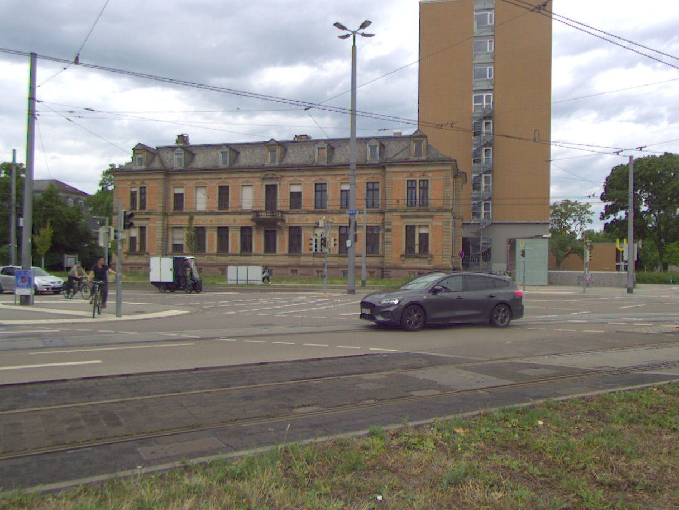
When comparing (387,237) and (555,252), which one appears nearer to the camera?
(387,237)

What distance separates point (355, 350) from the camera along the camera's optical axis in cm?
919

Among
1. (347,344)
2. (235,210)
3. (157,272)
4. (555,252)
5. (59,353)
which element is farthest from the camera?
(555,252)

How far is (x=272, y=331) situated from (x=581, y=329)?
740 centimetres

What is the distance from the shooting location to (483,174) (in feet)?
253

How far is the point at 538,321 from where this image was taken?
596 inches

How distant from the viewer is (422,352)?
936 cm

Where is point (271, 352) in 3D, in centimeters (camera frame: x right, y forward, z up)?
(-116, 929, -158)

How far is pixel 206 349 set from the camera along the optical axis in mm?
9485

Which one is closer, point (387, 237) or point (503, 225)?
point (387, 237)

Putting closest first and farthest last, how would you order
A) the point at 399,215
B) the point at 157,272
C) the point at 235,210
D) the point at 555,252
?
the point at 157,272, the point at 399,215, the point at 235,210, the point at 555,252

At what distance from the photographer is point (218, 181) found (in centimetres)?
5692

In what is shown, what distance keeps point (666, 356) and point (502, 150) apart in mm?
70433

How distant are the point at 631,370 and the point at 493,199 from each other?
70.9 metres

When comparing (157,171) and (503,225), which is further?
(503,225)

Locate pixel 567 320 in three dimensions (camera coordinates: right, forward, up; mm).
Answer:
(6438, 15590, -1778)

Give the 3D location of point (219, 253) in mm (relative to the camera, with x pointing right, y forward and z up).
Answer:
(-12344, 56560, 211)

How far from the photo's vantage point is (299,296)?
81.3 feet

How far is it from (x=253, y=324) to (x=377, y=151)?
41248mm

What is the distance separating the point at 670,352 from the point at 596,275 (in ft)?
153

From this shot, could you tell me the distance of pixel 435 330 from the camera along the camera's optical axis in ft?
41.5

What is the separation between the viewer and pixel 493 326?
13.7m

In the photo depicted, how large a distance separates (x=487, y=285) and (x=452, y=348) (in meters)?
5.31
